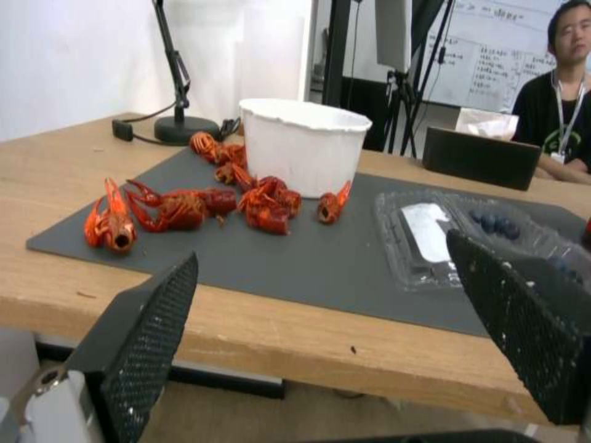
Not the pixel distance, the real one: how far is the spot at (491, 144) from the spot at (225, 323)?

About 68.9 cm.

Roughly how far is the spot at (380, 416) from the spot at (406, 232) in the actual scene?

About 96.6 cm.

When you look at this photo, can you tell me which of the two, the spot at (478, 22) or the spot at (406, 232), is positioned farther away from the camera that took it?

The spot at (478, 22).

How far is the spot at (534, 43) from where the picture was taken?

About 237.4 cm.

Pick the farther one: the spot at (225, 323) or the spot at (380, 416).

The spot at (380, 416).

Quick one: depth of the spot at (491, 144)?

About 67.2 cm.

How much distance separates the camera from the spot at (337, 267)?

About 31.9 cm.

